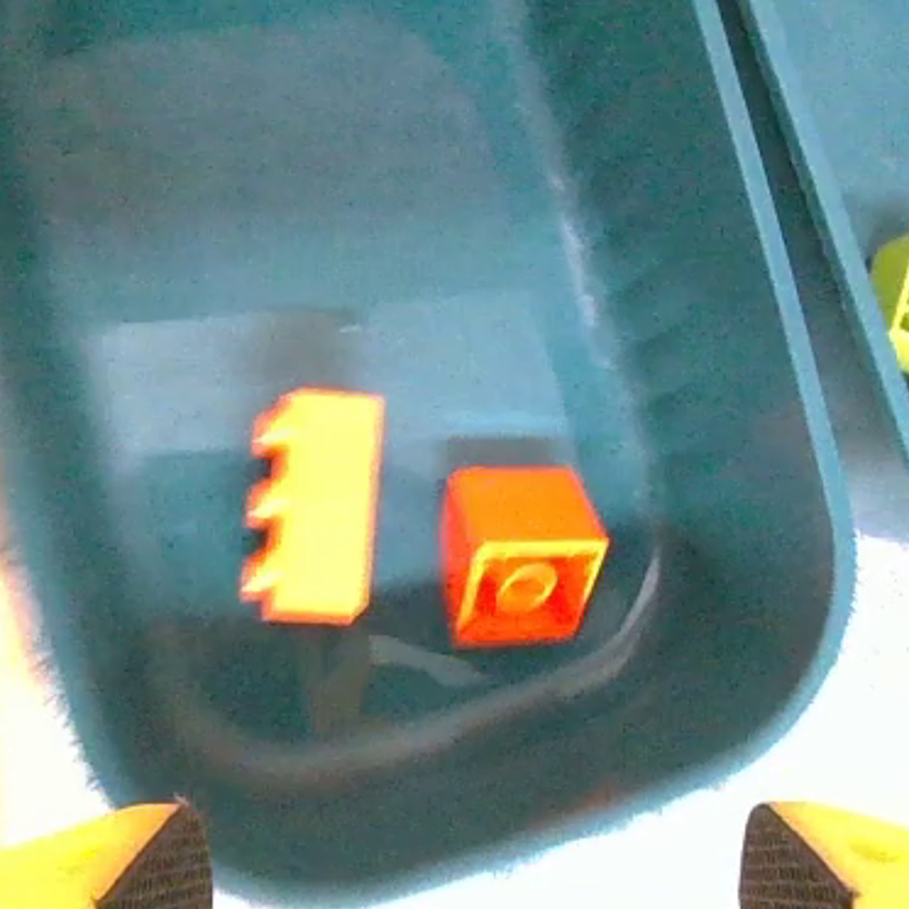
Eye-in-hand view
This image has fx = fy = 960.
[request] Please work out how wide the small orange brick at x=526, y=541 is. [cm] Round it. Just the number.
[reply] 4
